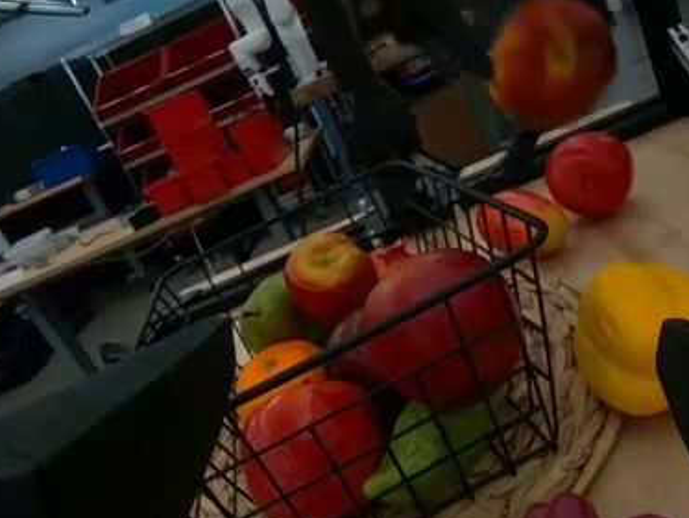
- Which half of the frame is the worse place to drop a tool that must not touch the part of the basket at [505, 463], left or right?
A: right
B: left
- A
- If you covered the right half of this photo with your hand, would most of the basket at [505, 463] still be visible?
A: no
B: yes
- A
